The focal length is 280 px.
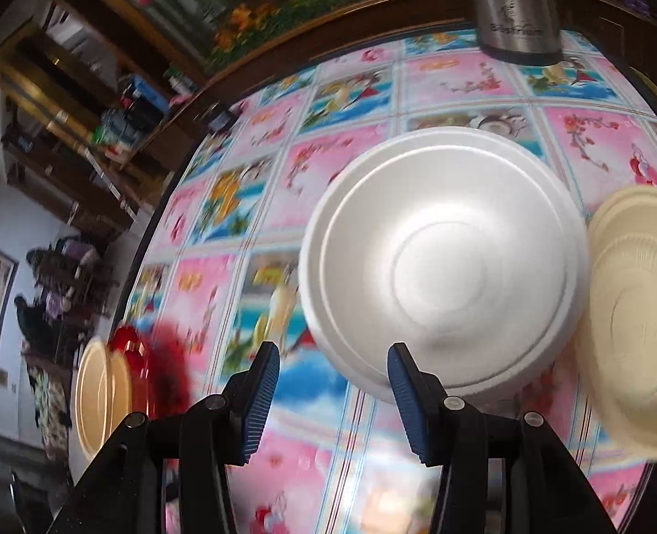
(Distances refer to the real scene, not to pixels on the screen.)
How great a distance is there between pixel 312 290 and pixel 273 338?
8.5cm

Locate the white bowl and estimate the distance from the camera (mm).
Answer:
(441, 271), 157 mm

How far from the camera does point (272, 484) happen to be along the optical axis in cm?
15.8

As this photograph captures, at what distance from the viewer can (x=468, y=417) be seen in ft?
0.20

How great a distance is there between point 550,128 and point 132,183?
95.48 inches

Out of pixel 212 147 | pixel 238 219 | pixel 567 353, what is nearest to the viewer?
pixel 567 353

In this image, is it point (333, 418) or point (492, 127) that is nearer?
point (333, 418)

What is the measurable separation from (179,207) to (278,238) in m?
0.28

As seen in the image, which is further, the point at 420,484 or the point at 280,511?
the point at 280,511

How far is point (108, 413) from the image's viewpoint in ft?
0.56

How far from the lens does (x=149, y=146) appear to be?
1.33 m

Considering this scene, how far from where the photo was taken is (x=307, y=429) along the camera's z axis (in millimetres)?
168

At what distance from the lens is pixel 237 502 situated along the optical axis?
0.529ft

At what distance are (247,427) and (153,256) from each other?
43.9cm

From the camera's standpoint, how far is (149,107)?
1.23 metres

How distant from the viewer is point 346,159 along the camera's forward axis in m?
0.26

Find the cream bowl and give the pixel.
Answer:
(647, 316)

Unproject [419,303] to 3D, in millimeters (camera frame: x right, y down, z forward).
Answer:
(53, 21, 157)

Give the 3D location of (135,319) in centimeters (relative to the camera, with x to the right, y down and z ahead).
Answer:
(-30.2, 7.9, 35.8)
